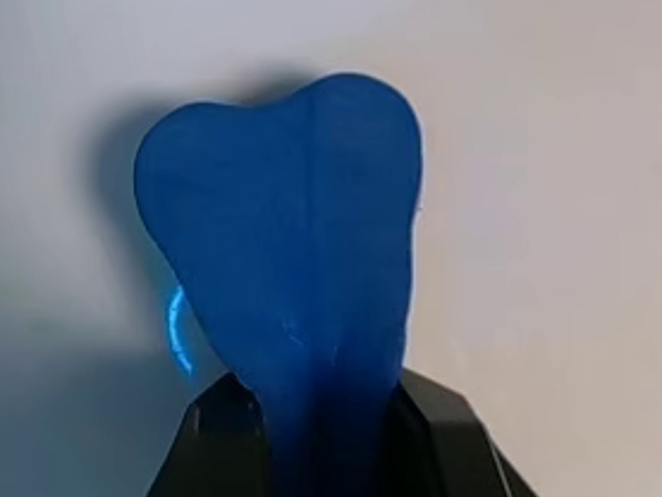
> What is the true 3D distance from pixel column 338, row 361 to the blue eraser seen at column 297, row 261? Answer in centimetres. Number only.
1.4
> Can you tell how far the blue eraser seen at column 297, row 261 is from the camera? Answer in centimetres. Number only.
12.1
> depth check: pixel column 309, row 48 beyond pixel column 237, row 170? Write 1 for yes and 0 for no.
1
> What's the distance from my viewpoint to pixel column 357, row 247? Answer in centimetres. Number only.
12.2
> What distance is pixel column 345, row 170 from the camera at? Answer in centimetres. Number only.
12.3
> So how far away from us is pixel column 627, row 271 in this picture? Answer in centimetres. Number only.
15.4
> Camera distance of pixel column 338, row 361? Answer in centimetres. Number only.
12.1
> In this picture, how far from the camera is pixel column 213, row 247? Answer in centimetres. Number only.
11.9
